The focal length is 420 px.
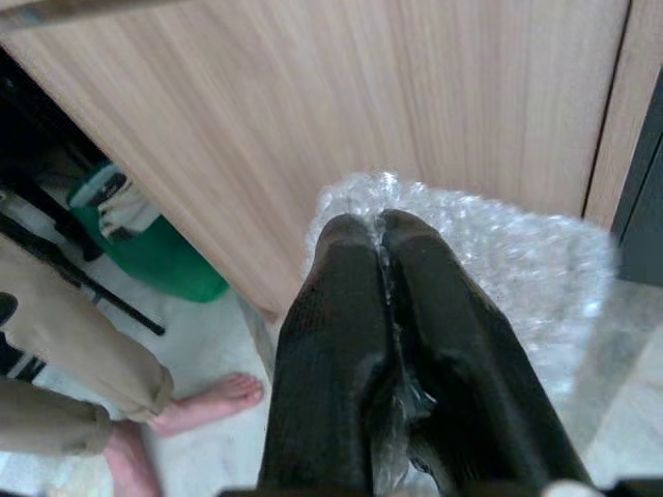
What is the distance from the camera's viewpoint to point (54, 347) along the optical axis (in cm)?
59.7

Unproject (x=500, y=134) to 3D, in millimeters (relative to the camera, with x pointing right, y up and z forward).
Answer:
(102, 65, 248)

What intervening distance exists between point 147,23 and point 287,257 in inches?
13.07

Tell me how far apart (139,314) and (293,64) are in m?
0.89

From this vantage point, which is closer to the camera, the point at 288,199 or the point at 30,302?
the point at 288,199

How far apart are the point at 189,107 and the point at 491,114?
0.26 meters

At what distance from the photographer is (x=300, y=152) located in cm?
35.8

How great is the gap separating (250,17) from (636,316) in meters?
0.79

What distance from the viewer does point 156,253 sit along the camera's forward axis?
3.042 feet

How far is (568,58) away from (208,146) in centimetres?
32.3

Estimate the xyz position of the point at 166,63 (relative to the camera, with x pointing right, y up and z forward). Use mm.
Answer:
(-131, 146, 341)

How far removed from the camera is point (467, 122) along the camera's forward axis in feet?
0.83

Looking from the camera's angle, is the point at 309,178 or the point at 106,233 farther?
the point at 106,233

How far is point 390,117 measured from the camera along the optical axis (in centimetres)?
27.8

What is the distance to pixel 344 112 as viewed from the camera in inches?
11.54

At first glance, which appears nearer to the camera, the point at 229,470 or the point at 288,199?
the point at 288,199

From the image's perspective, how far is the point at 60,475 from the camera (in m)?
0.92

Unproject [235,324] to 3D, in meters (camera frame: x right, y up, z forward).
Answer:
(-0.220, -0.193, 1.004)

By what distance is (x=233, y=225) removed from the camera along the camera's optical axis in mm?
570

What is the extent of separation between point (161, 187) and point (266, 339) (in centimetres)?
48.4

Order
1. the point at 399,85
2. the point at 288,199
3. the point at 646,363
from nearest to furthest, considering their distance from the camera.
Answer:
the point at 399,85 → the point at 288,199 → the point at 646,363

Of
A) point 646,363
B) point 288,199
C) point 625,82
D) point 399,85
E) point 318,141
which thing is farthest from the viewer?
point 646,363

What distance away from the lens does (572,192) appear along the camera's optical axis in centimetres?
25.7
